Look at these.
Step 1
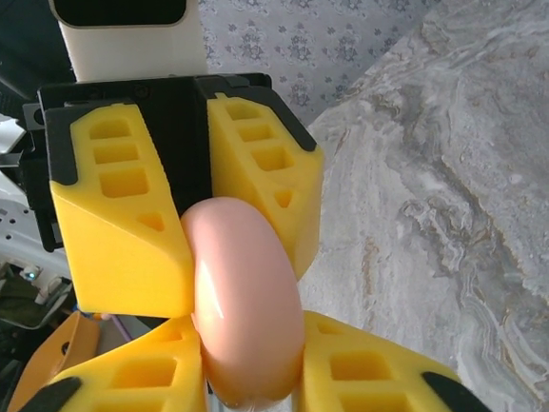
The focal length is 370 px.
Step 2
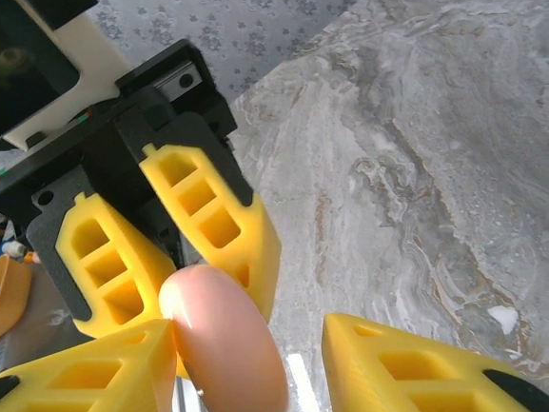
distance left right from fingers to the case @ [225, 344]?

0.6 centimeters to the left

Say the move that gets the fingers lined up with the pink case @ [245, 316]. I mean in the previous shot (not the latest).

0.1 centimeters to the left, 2.3 centimeters up

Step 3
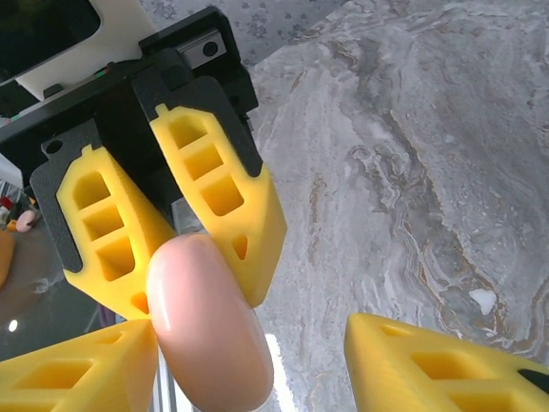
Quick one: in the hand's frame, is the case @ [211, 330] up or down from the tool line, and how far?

0.9 centimeters up

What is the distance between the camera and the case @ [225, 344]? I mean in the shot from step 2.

8.7 centimeters

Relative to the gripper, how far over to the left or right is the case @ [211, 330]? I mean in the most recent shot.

0.9 centimeters to the left

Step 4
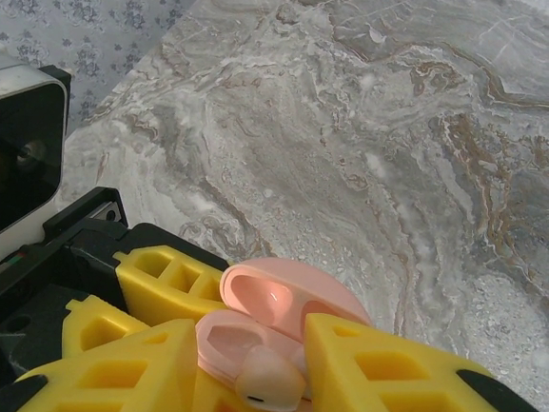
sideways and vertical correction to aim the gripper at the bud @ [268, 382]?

0.5 centimeters to the right, 1.2 centimeters down

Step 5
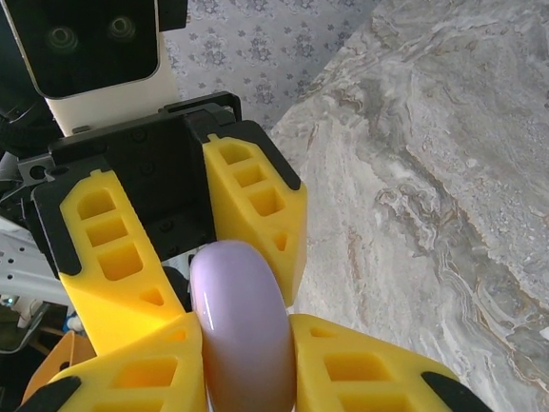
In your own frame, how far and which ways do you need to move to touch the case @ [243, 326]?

0.2 centimeters to the left, 1.4 centimeters up, 1.1 centimeters back

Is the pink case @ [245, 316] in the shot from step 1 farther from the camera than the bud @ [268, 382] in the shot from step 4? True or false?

False

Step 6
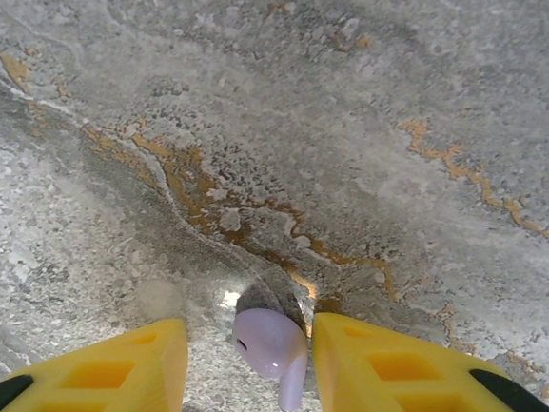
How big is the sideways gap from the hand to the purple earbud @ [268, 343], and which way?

0.4 centimeters to the right

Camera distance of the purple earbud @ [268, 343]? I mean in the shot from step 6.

8.6 centimeters

